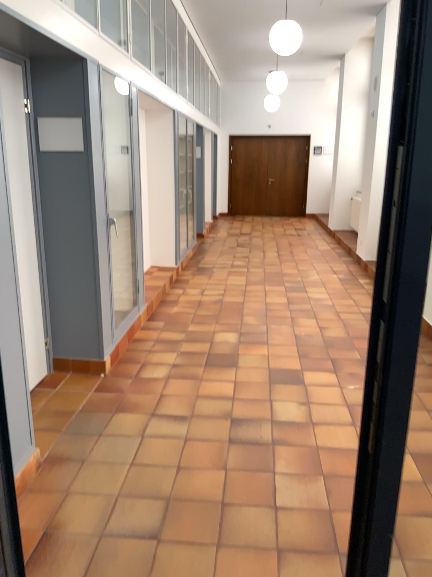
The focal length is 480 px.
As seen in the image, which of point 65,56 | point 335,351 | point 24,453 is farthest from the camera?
point 335,351

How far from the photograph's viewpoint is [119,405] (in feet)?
10.2

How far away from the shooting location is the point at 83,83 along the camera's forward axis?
3088mm

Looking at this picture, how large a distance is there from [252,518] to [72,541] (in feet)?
2.55

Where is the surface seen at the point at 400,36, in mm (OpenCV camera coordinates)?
(359, -476, 932)

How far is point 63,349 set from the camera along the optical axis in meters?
3.58

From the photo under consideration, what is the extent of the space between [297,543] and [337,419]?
3.55ft

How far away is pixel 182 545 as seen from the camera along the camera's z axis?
2.00 meters

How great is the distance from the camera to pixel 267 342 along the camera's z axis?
423 centimetres

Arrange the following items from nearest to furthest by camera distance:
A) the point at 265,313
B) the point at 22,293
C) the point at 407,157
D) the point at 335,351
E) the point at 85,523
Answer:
the point at 407,157, the point at 85,523, the point at 22,293, the point at 335,351, the point at 265,313

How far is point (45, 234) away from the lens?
3.40m

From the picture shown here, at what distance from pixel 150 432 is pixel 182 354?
1.19 metres

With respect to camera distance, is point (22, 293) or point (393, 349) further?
point (22, 293)

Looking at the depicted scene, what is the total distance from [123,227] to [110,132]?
2.78ft

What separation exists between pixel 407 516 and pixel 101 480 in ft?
4.79

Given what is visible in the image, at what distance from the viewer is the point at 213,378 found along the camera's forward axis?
3523mm

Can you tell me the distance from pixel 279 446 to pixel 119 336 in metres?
2.03

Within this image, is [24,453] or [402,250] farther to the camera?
[24,453]

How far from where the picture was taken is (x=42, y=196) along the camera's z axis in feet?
10.9

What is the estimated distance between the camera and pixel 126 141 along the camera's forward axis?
4.34 m

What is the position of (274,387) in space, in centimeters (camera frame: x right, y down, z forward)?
(42, 74, 340)

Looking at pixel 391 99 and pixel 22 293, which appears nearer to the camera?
pixel 391 99

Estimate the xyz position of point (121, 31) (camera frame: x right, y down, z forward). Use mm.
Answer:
(-841, -2249, 4324)
